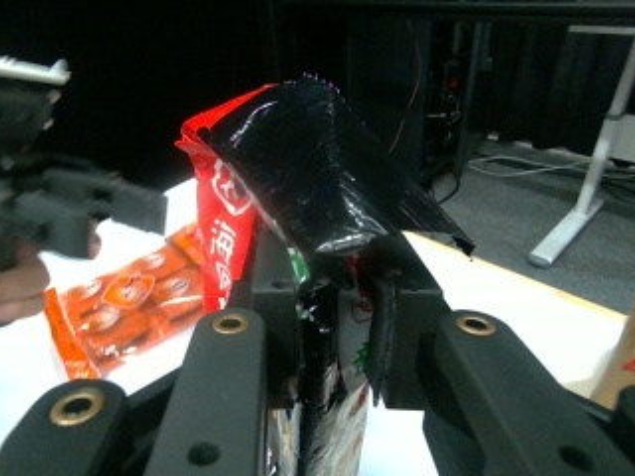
* **distance from camera to pixel x=465, y=336:** 0.072 meters
* **depth of pixel x=483, y=379:** 0.062 meters
* **range offset pixel x=131, y=256 behind pixel x=58, y=308:** 0.103 meters
* **lens-to-pixel x=445, y=229 distance:** 0.087 meters
* **pixel x=550, y=197 z-depth:** 1.797 meters
* **pixel x=50, y=288 z-depth:** 0.483 meters
* **Distance (pixel x=550, y=197, pixel x=50, y=288):** 1.823 meters
